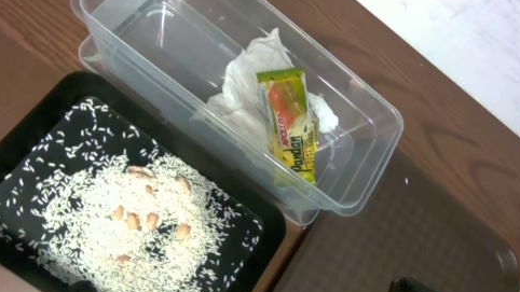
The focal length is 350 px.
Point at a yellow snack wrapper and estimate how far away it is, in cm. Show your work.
Pixel: (293, 121)
Opposite edges: (268, 132), (318, 122)
Size in pixels = sqrt((318 - 268)^2 + (132 - 122)^2) = 51 px
Physical size: about 5.6 cm
Distance = focal length * physical size / size in pixels = 350 * 5.6 / 51 = 38.4 cm
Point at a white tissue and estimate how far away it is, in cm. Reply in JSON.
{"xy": [233, 105], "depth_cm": 40.4}
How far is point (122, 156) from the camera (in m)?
0.38
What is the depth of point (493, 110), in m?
0.55
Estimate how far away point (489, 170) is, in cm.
52.7
